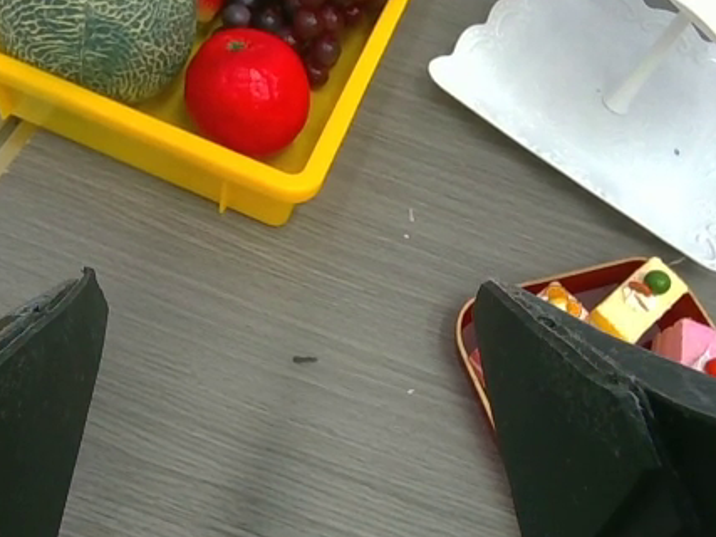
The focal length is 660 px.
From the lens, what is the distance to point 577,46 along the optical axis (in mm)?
551

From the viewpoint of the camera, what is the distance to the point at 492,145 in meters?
0.48

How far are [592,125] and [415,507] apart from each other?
1.055 feet

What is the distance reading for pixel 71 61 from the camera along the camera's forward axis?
33.5cm

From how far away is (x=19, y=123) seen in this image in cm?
39.7

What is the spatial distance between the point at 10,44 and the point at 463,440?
327 mm

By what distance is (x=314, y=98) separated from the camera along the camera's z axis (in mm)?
450

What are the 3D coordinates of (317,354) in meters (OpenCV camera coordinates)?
(-0.023, 0.047, 0.369)

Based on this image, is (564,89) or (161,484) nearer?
(161,484)

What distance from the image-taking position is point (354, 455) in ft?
1.14

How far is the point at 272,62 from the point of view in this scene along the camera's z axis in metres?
0.37

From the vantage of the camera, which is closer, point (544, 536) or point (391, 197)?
point (544, 536)

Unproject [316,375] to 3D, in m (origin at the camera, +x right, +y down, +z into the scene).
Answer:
(-0.023, 0.058, 0.364)

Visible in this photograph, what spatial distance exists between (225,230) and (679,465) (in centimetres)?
33.9

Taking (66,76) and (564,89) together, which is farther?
(564,89)

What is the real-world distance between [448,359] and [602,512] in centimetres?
29.2

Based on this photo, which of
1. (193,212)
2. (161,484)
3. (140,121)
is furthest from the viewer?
(193,212)

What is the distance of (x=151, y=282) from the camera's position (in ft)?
1.20

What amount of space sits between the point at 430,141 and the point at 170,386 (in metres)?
0.25

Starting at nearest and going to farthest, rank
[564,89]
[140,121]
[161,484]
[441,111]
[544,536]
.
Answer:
1. [544,536]
2. [161,484]
3. [140,121]
4. [441,111]
5. [564,89]

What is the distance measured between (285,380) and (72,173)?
180mm

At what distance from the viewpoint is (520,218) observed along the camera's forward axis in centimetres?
45.1

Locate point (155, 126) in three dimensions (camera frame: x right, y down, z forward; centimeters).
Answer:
(-10.9, -7.6, 34.1)
